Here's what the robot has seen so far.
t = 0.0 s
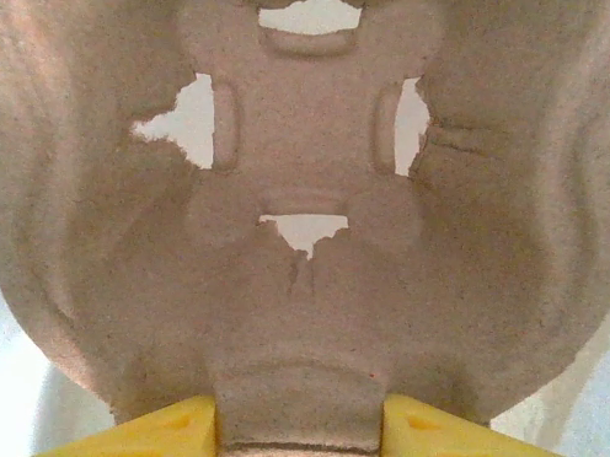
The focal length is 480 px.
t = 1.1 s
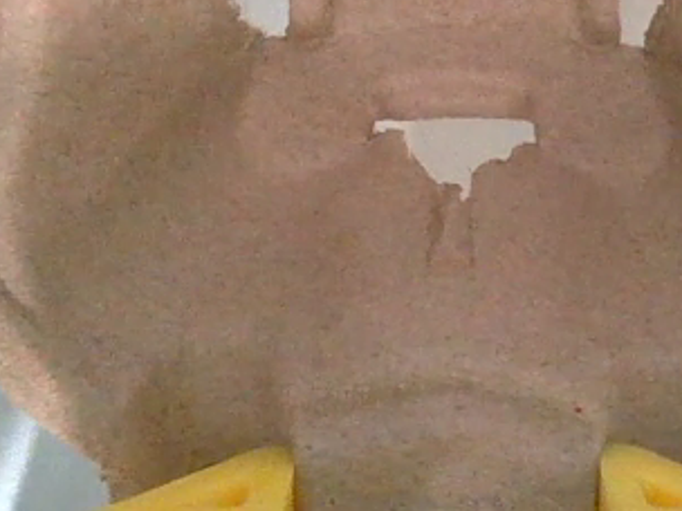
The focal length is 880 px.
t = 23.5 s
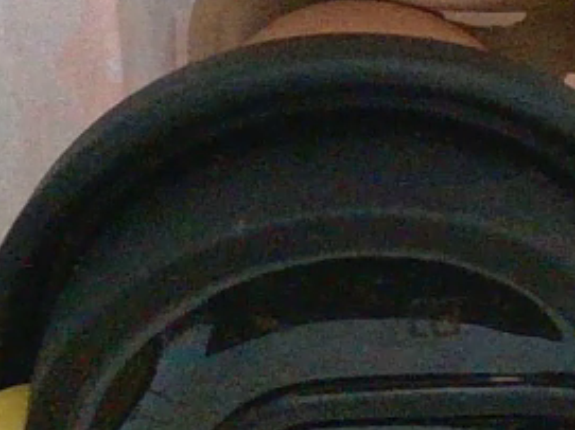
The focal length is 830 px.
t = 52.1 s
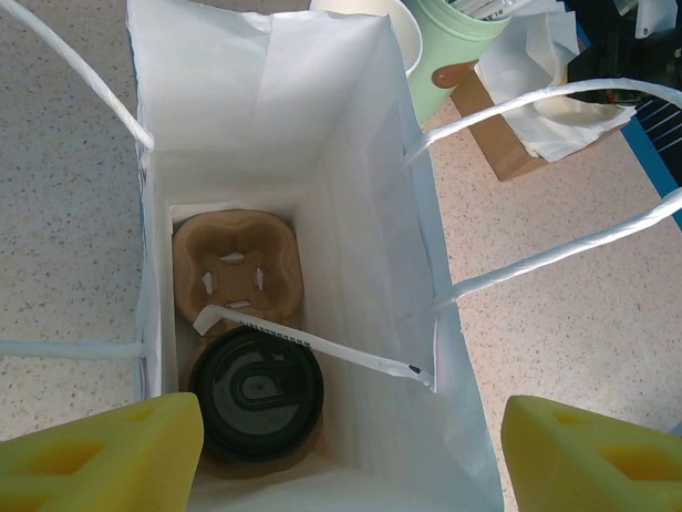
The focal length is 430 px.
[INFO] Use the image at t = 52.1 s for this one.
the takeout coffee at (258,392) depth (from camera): 0.278 m
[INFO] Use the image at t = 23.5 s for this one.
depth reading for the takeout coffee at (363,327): 0.071 m
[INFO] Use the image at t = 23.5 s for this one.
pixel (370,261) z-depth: 0.069 m
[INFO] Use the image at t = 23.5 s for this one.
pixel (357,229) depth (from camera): 0.067 m
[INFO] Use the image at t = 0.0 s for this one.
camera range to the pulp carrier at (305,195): 0.111 m
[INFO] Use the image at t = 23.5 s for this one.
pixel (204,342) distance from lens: 0.072 m
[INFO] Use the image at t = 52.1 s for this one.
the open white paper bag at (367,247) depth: 0.237 m
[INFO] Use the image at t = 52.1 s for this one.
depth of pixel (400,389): 0.206 m
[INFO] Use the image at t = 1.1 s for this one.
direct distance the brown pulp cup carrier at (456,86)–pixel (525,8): 0.013 m
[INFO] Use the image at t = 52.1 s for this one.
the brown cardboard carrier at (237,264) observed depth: 0.399 m
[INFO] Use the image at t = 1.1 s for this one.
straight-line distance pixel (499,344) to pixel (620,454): 0.016 m
